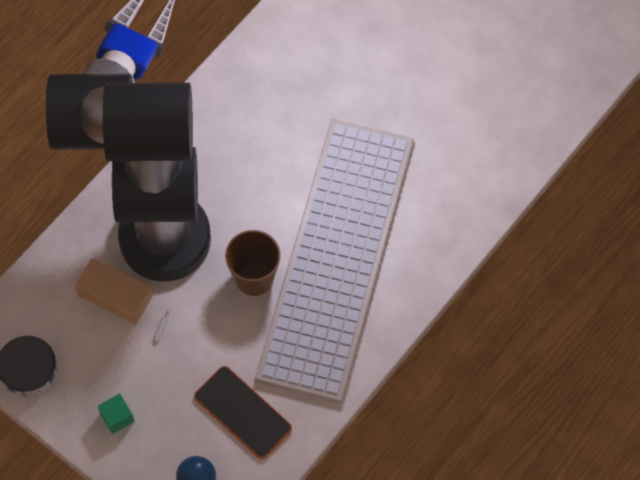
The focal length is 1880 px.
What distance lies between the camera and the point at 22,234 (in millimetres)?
3659

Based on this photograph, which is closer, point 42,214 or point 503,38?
point 503,38

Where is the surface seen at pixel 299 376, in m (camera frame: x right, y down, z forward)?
(-0.029, 0.196, 2.695)

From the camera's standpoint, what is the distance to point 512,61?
2.916 metres

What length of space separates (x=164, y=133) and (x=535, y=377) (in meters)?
1.320

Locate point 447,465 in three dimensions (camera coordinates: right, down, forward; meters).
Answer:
(0.236, 0.418, 3.484)

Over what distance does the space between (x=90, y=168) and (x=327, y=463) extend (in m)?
0.762

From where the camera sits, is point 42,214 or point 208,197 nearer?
point 208,197

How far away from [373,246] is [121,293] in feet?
1.236

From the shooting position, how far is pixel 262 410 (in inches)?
105.68

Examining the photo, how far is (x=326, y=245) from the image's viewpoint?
2.778 meters

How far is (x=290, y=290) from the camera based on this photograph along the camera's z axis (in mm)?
2747

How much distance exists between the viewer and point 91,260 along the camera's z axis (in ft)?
8.980

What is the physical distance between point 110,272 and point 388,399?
37.28 inches

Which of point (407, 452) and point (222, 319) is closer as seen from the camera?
point (222, 319)

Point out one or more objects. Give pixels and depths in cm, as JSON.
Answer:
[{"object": "phone", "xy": [243, 412], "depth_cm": 268.3}, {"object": "cup", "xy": [253, 261], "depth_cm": 277.7}]

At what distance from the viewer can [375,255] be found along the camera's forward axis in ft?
9.096

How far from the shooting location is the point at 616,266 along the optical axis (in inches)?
143.37
